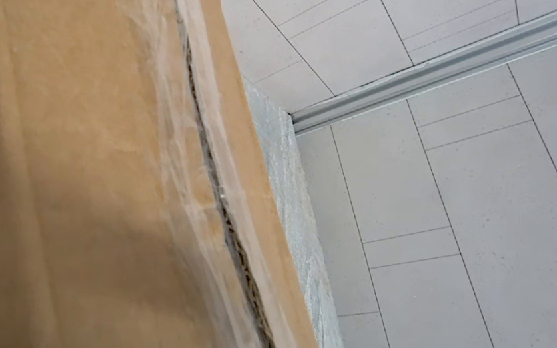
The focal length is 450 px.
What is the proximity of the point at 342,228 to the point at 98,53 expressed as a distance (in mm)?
757

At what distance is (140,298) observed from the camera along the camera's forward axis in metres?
0.091

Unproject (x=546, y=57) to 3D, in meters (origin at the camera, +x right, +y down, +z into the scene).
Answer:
(0.351, -0.159, 0.787)

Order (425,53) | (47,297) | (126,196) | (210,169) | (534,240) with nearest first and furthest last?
(47,297) < (126,196) < (210,169) < (534,240) < (425,53)

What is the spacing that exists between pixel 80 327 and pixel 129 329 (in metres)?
0.012

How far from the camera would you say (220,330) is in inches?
4.27

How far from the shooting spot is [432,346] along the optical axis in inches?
29.88

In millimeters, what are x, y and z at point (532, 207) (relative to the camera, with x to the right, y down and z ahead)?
(314, 37, 757)

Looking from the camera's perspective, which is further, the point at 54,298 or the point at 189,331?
the point at 189,331

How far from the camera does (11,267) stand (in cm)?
7.2

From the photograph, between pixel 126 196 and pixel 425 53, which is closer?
pixel 126 196

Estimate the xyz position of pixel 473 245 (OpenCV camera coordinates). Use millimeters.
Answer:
(251, 90, 770)

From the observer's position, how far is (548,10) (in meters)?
0.760

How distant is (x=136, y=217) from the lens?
95mm

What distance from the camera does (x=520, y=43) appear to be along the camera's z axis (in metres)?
0.783

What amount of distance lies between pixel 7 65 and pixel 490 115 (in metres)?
0.799

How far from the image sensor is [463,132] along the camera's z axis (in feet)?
2.637

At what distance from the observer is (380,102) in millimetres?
849

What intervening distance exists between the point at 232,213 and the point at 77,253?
5.1 cm

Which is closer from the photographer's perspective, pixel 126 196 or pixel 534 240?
pixel 126 196

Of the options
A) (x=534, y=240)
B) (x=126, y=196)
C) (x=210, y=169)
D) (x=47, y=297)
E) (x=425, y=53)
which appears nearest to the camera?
(x=47, y=297)

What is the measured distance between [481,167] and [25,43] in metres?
0.774

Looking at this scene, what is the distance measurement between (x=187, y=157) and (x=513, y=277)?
0.714 meters
